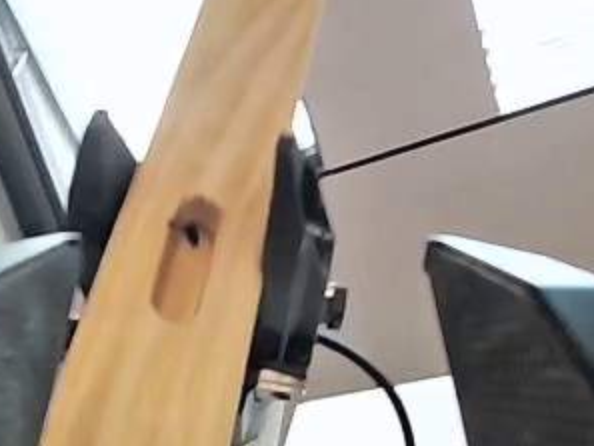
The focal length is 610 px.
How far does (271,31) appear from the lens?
18.4 cm

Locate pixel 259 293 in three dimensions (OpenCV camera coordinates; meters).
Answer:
(-0.011, 0.020, 0.172)

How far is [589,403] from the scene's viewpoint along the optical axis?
63 mm

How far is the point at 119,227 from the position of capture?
15.4cm

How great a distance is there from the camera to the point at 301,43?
0.606 feet

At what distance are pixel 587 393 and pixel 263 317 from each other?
133 mm

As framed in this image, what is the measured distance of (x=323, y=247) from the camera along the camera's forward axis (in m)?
0.209

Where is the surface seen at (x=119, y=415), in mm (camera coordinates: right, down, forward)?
(-42, 45, 138)

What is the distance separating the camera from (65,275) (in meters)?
0.090

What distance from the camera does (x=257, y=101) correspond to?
0.179 metres

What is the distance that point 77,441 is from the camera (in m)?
0.135

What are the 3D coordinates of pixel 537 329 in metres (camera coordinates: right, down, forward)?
(0.026, 0.012, 0.070)

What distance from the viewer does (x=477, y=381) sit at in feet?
0.282
